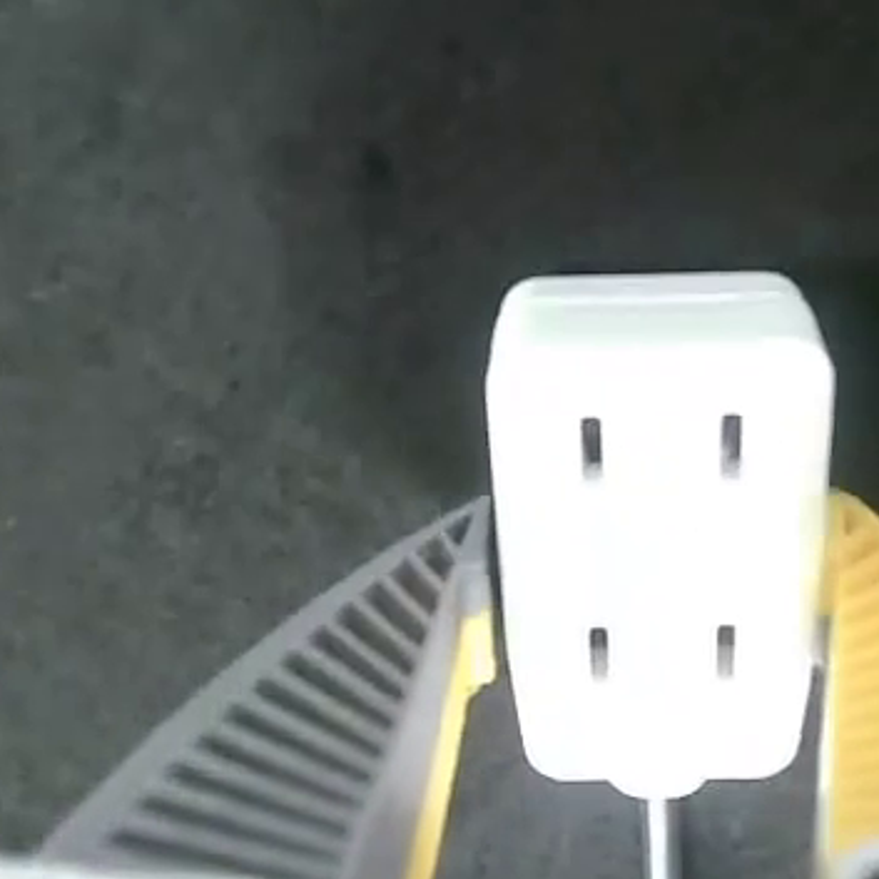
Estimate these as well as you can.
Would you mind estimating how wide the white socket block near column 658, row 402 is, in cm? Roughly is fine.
3 cm
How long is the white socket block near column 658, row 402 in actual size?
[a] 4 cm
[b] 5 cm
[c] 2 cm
b
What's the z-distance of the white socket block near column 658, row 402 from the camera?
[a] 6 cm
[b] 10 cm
b
